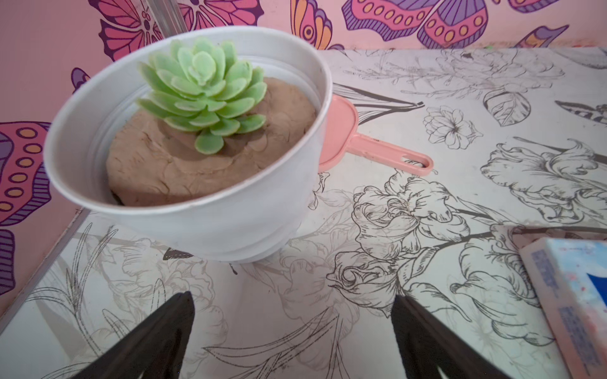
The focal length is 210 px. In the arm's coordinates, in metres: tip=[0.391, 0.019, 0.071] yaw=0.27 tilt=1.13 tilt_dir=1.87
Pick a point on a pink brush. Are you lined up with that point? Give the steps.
Pink brush: pixel (342, 140)
Where the gripper would land if lowered vertically: (301, 325)
Offset right in the image ≈ 0.048 m
Offset up in the image ≈ 0.159 m
Image right, in the arm's axes = (cos(yaw), sin(yaw)) = (cos(0.27), sin(0.27)) = (0.964, 0.267)
Image up, in the arm's axes = (-sin(yaw), cos(yaw)) = (-0.267, 0.964)
Move = offset right × image right + offset up × image up = 0.048 × (0.964, 0.267) + 0.159 × (-0.267, 0.964) = (0.004, 0.166) m
New position = tip + move = (0.391, 0.019) + (0.004, 0.166) = (0.395, 0.185) m
Length of the move = √(0.004² + 0.166²) = 0.166 m
Lined up (within 0.02 m)? 0.166 ≥ 0.02, so no
